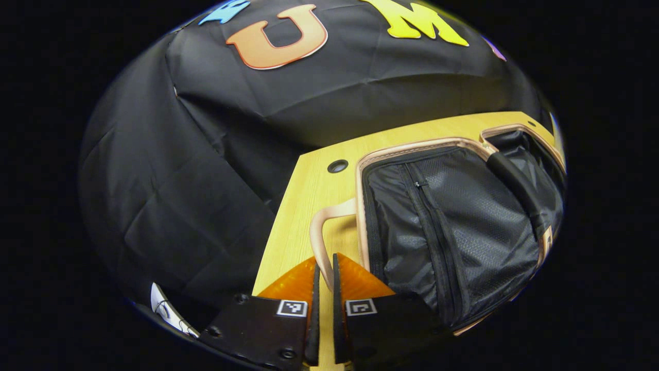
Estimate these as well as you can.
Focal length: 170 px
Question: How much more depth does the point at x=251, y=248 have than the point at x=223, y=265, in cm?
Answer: approximately 8.6 centimetres

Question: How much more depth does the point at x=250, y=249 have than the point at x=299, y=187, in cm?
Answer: approximately 10.3 centimetres

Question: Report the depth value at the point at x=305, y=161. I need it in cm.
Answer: approximately 46.8 centimetres

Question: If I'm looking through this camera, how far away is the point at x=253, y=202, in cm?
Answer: approximately 50.7 centimetres

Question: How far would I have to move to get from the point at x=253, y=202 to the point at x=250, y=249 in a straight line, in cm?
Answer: approximately 18.5 centimetres

